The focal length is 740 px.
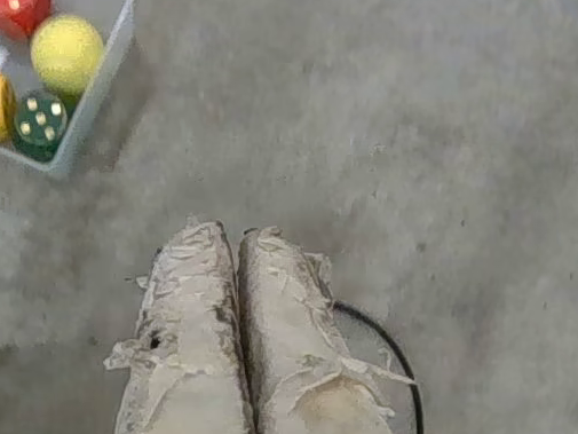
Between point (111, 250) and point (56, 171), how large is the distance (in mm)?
85

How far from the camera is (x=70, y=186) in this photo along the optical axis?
0.658 meters

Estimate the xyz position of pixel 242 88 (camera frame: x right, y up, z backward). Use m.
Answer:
(-0.048, 0.116, -0.695)

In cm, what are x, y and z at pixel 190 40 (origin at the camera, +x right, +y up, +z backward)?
(-9.6, 16.3, -70.2)

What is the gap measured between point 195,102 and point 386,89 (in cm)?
17.4

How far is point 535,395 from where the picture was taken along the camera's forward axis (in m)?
0.654

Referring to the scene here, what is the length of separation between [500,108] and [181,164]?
0.954 feet

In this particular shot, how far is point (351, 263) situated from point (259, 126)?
0.151 meters

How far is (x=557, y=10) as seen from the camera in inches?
29.04

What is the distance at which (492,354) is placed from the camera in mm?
658

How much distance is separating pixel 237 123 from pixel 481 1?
0.824 ft

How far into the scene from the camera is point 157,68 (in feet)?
2.272

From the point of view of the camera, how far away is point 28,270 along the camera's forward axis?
636mm

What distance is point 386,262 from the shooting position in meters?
0.668

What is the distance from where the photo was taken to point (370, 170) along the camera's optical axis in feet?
2.252

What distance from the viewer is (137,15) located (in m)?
0.704

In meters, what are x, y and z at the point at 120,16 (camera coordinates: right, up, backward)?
(-0.144, 0.167, -0.623)

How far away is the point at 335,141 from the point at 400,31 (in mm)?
121
